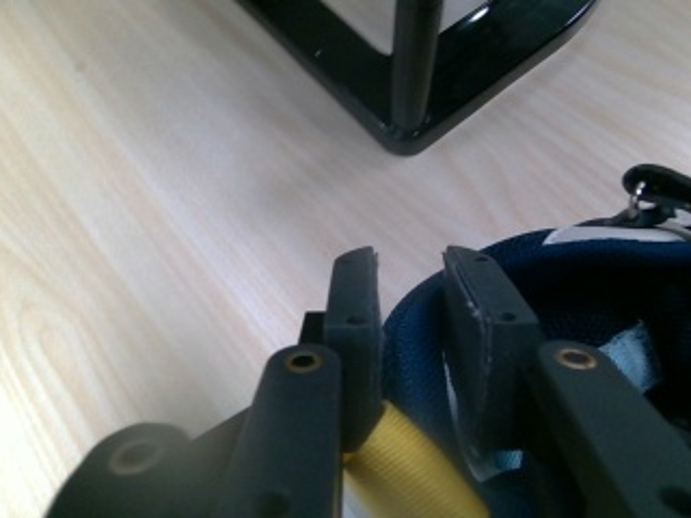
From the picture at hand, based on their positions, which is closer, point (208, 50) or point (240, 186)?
point (240, 186)

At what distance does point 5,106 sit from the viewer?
0.24 m

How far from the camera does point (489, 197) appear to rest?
20.3cm

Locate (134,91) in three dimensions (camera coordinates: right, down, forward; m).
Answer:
(-0.103, -0.083, 0.235)

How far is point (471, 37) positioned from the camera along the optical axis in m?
0.22

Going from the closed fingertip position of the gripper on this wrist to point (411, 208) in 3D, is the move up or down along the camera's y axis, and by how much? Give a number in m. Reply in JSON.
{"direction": "up", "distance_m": 0.029}

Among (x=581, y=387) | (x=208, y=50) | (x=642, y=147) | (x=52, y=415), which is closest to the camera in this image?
(x=581, y=387)

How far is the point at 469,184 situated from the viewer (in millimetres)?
206

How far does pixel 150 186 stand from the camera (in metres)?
0.22

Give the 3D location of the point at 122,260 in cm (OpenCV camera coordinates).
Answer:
(-9.5, 0.0, 20.4)

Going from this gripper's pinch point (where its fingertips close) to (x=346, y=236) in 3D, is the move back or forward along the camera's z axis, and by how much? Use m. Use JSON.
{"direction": "forward", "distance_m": 0.089}

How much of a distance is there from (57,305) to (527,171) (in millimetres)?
209

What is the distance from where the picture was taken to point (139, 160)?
0.22 m

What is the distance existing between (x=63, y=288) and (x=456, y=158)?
0.584 feet

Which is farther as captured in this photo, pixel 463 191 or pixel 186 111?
pixel 186 111

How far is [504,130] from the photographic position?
214 millimetres

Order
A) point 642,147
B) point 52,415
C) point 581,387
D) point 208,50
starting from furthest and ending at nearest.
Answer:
1. point 208,50
2. point 642,147
3. point 52,415
4. point 581,387

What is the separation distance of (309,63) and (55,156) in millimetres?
127

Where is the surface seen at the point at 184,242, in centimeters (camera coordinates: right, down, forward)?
(-6.9, -0.7, 20.5)

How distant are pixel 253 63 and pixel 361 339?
20.1 cm

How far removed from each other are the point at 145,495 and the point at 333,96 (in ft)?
0.66

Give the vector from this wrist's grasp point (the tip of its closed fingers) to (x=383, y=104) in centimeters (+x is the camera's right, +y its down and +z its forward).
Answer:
(0.3, -7.5, 9.6)

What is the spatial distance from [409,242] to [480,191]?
4.0cm

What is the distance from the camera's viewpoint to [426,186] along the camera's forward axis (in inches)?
8.13

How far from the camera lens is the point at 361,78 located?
0.703ft

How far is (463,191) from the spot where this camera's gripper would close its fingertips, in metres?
0.11
